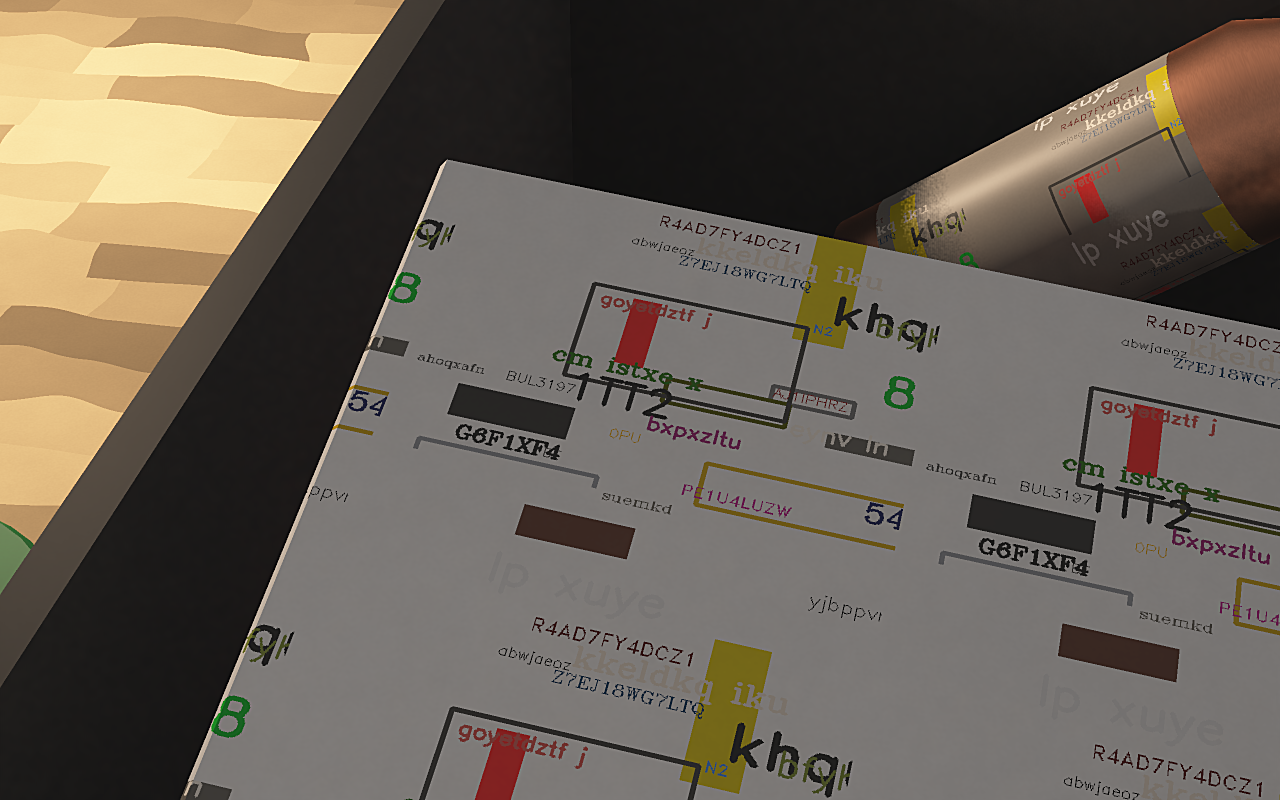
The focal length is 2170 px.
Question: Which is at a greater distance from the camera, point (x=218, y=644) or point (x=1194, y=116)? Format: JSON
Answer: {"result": "point (x=1194, y=116)"}

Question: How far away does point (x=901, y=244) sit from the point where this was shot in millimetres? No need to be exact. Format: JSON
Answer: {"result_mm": 614}

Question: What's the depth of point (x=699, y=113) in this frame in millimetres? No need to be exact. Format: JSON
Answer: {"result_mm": 679}

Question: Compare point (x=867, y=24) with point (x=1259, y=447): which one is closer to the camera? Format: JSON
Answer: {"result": "point (x=1259, y=447)"}

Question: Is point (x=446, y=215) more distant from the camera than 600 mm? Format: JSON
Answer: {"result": false}

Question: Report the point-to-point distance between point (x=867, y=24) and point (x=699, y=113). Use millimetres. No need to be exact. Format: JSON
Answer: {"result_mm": 62}

